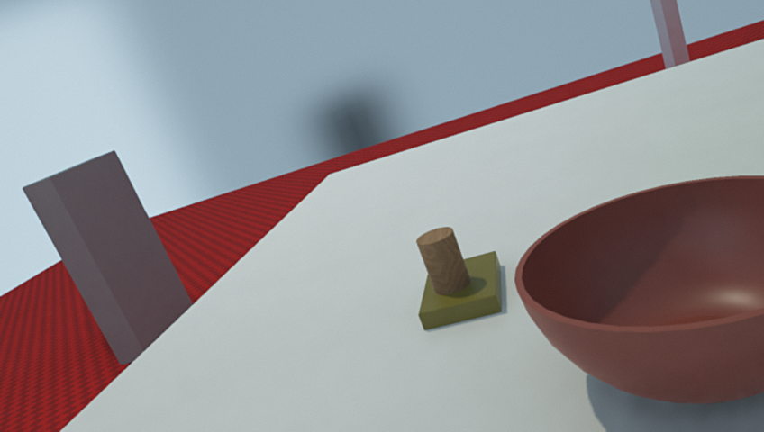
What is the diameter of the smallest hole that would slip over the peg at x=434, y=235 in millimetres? 22
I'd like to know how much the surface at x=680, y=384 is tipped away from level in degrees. 62
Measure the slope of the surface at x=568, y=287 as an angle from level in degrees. 62
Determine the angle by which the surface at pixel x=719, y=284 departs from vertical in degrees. 49
